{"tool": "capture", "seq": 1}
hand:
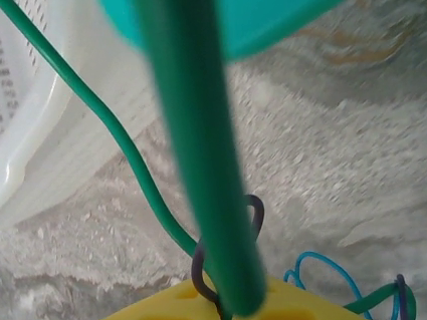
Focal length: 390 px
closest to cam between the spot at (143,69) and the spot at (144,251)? spot at (143,69)
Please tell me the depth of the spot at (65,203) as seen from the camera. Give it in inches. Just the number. 12
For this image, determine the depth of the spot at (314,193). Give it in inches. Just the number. 7
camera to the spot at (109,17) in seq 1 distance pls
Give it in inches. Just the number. 3
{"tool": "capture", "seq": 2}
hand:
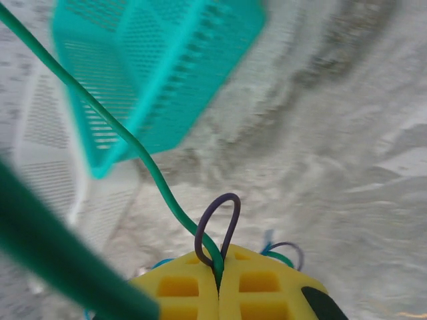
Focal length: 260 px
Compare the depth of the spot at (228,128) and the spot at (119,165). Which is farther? spot at (119,165)
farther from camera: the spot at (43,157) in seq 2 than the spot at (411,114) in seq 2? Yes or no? Yes.
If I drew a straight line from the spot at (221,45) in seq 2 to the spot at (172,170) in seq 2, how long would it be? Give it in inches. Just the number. 7
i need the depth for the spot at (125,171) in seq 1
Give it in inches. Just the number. 10
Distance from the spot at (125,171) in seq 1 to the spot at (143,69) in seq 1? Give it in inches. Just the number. 5
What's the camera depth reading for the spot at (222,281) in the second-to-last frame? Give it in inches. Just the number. 3
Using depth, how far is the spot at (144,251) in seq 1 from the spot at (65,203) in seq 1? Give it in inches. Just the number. 4
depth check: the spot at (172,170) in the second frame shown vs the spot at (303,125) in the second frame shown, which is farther spot at (172,170) in the second frame shown
